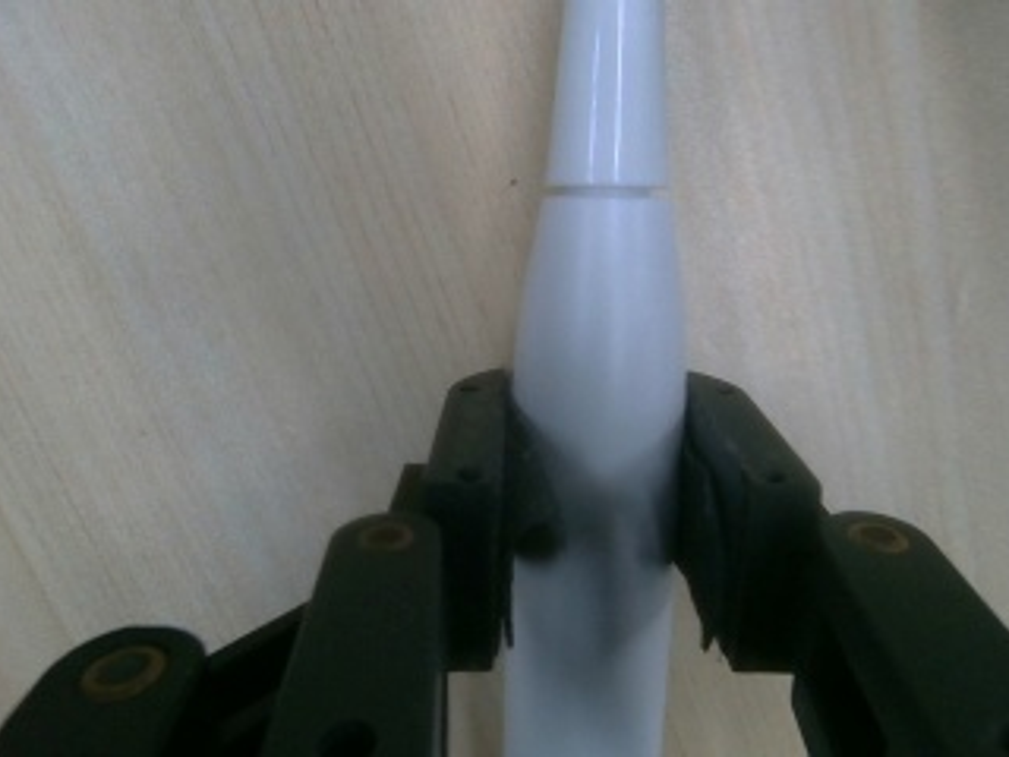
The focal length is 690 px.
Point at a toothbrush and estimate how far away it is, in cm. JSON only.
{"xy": [597, 361], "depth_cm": 8.2}
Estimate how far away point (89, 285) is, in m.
0.11
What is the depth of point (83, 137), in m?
0.10
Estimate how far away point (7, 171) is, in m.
0.10
